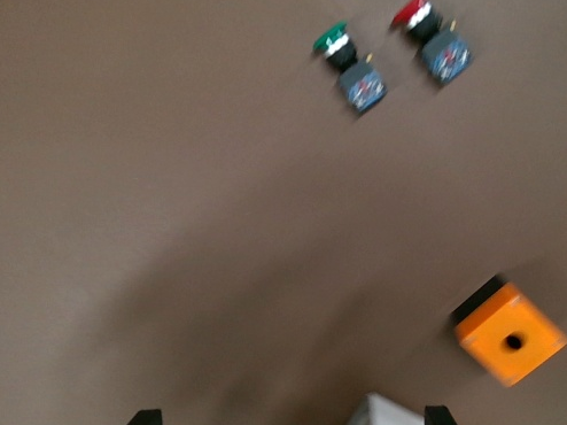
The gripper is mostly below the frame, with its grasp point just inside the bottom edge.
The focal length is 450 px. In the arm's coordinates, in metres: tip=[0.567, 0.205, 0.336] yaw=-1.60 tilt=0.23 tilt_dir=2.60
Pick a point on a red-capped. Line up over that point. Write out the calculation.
Red-capped: at (417, 4)
Where the gripper would land: (345, 212)
Offset right in the picture ≈ 0.065 m
Offset up in the picture ≈ 0.198 m
Picture right, in the arm's axes = (cos(yaw), sin(yaw)) = (cos(-1.60), sin(-1.60)) = (-0.029, -1.000)
Picture up, in the arm's axes = (-sin(yaw), cos(yaw)) = (1.000, -0.029)
Move = offset right * picture right + offset up * picture up = 0.065 * (-0.029, -1.000) + 0.198 * (1.000, -0.029) = (0.196, -0.071) m
New position = tip + move = (0.567, 0.205) + (0.196, -0.071) = (0.763, 0.134) m
Distance to move = sqrt(0.196^2 + (-0.071)^2) = 0.208 m
Already lined up (within 0.02 m)? 0.208 >= 0.02, so no
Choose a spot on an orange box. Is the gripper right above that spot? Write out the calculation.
Orange box: at (501, 329)
Where the gripper would land: (345, 212)
Offset right in the picture ≈ 0.162 m
Offset up in the picture ≈ -0.106 m
Picture right, in the arm's axes = (cos(yaw), sin(yaw)) = (cos(-1.60), sin(-1.60)) = (-0.029, -1.000)
Picture up, in the arm's axes = (-sin(yaw), cos(yaw)) = (1.000, -0.029)
Move = offset right * picture right + offset up * picture up = 0.162 * (-0.029, -1.000) + (-0.106) * (1.000, -0.029) = (-0.111, -0.159) m
New position = tip + move = (0.567, 0.205) + (-0.111, -0.159) = (0.456, 0.046) m
Distance to move = sqrt((-0.111)^2 + (-0.159)^2) = 0.194 m
Lined up (within 0.02 m)? 0.194 >= 0.02, so no
